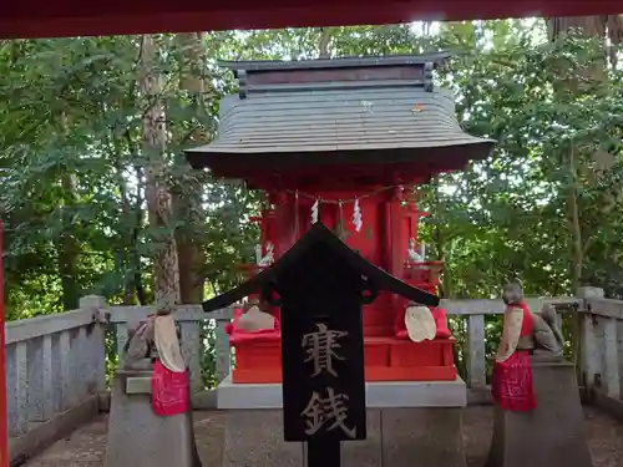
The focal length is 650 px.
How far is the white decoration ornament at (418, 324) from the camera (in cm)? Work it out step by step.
Endpoints: (419, 305), (419, 342)
Real size ~ 25.9 cm
Apparent size = 342 - 305 = 37 px
Distance = focal length * real size / apparent size = 650 * 25.9 / 37 = 455.0 cm
